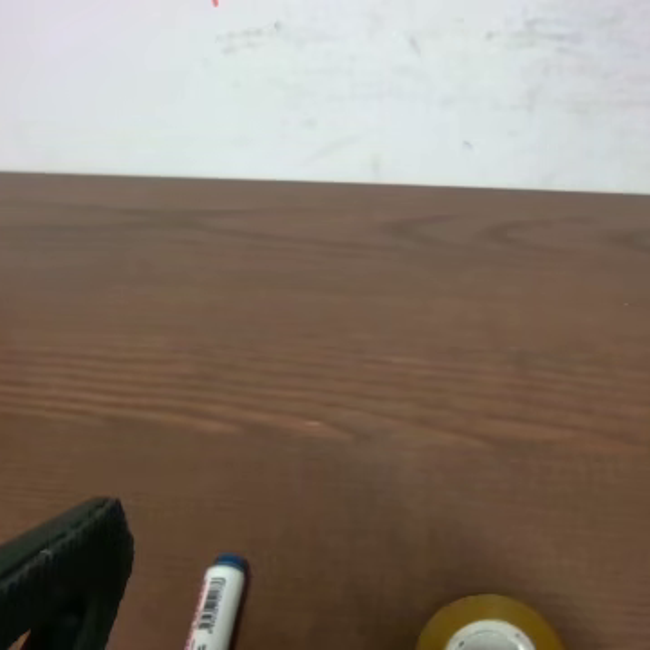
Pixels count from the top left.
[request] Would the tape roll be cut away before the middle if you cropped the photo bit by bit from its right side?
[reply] yes
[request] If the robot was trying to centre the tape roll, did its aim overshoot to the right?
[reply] no
